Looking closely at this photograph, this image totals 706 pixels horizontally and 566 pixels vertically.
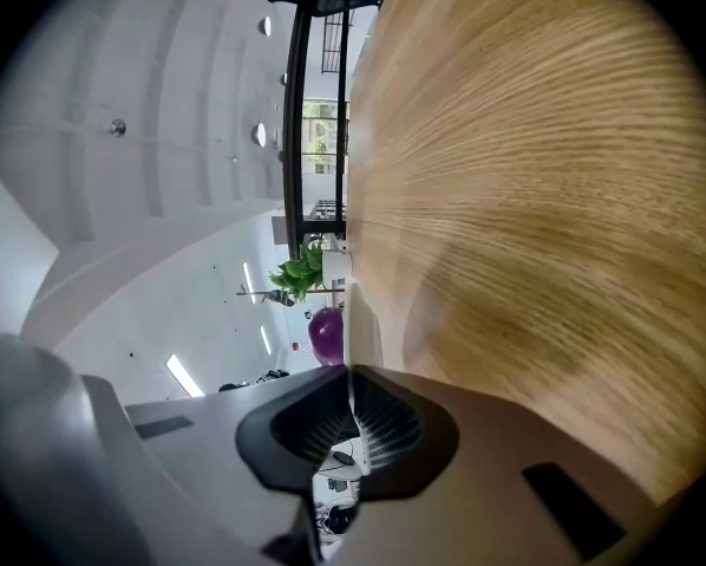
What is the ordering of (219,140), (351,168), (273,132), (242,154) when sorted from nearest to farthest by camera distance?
(351,168) → (219,140) → (242,154) → (273,132)

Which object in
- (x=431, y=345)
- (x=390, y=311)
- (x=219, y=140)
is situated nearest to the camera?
(x=431, y=345)

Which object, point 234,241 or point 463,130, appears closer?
point 463,130

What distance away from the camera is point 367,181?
34.6 centimetres

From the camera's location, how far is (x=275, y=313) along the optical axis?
238.96 inches

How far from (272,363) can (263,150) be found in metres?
7.886

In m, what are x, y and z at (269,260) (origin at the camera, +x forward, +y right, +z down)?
(5.183, -2.574, -0.689)

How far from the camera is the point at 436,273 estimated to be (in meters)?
0.146

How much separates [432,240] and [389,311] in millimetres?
142

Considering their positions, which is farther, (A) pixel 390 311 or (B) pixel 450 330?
(A) pixel 390 311

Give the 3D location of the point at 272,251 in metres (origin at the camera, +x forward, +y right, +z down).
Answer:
(5.097, -2.462, -0.967)

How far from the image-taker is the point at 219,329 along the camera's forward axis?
147.99 inches

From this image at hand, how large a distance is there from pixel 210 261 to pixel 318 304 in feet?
12.054

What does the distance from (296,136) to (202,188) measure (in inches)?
154.53

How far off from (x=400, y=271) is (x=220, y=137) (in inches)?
212.09

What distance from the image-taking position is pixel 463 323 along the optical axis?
0.114 meters

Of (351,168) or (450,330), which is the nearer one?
(450,330)

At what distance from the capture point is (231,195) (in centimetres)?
385.0

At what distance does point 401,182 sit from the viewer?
19.6 cm

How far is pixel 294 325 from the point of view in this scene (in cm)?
644.5

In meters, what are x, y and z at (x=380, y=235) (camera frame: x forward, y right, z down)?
(0.287, 0.046, -0.078)

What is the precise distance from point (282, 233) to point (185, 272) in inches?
115.05

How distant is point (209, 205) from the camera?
122.41 inches
